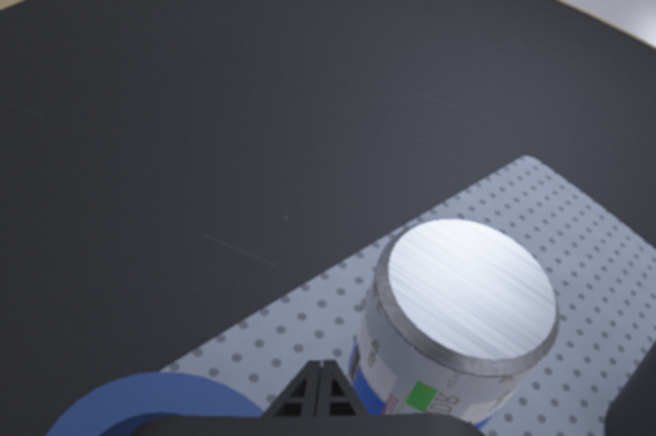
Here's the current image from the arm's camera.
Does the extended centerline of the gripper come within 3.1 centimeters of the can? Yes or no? No.
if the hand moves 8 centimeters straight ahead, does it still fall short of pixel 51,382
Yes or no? No.
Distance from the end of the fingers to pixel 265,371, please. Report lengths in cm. 10.7
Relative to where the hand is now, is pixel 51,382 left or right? left
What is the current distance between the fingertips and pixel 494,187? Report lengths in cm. 29.8
